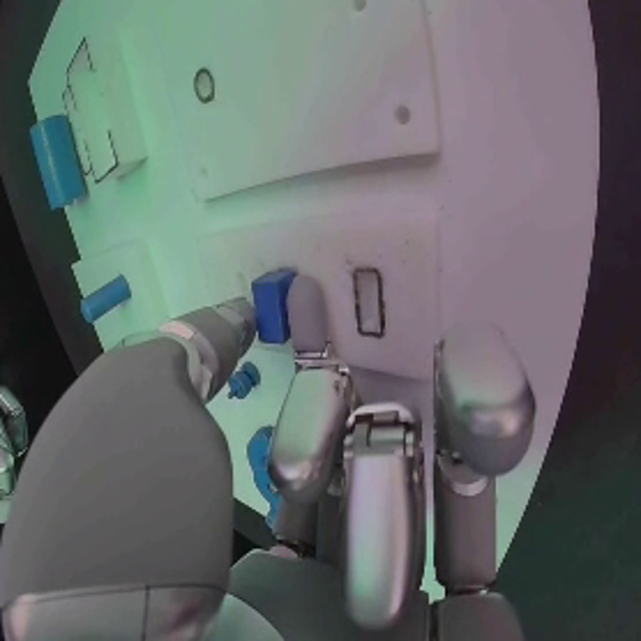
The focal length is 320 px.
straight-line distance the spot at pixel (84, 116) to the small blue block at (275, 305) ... 16.3 cm.
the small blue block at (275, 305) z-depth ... 12.7 cm.
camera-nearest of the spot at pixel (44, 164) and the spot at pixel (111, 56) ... The spot at pixel (111, 56).
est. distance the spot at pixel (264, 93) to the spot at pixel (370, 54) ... 4.2 cm.
